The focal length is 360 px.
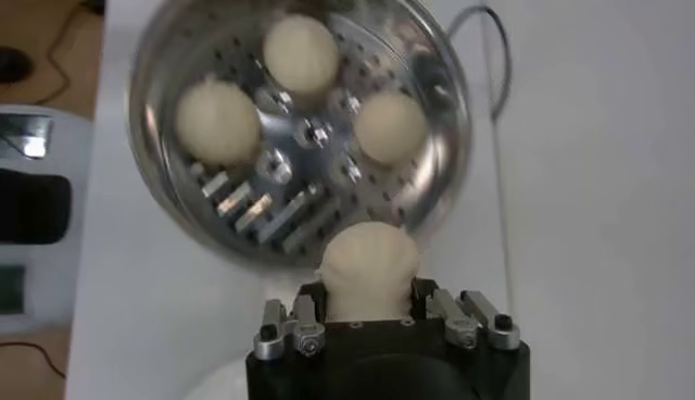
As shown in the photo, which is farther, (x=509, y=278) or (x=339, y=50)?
(x=509, y=278)

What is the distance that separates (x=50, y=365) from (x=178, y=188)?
104.3 centimetres

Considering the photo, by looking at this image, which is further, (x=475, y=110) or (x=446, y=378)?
(x=475, y=110)

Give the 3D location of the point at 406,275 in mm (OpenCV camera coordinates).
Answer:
(36, 43, 227)

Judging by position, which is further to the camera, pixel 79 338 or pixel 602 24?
pixel 602 24

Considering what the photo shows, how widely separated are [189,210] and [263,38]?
0.20 meters

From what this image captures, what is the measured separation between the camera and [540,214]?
0.59 metres

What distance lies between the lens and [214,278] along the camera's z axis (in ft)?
1.55

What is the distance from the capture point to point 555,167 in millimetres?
613

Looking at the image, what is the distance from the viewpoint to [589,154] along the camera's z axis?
0.63m

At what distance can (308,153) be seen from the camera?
37.1cm

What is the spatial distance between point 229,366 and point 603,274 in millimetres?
601

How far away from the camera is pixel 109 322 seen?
436mm

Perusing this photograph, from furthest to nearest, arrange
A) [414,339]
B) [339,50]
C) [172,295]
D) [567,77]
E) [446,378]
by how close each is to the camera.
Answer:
1. [567,77]
2. [172,295]
3. [339,50]
4. [414,339]
5. [446,378]

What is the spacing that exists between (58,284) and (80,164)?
0.30 m

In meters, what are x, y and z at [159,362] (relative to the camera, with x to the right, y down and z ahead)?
(-0.237, 0.192, 0.439)

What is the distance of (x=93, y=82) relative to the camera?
120.0cm

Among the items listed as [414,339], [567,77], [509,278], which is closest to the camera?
[414,339]

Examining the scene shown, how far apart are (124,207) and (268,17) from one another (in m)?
0.30

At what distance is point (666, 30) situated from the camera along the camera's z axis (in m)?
0.72

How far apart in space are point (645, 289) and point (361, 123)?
594mm

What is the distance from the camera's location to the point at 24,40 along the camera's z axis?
1180 mm

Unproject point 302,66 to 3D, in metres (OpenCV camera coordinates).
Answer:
(-0.047, -0.137, 0.349)
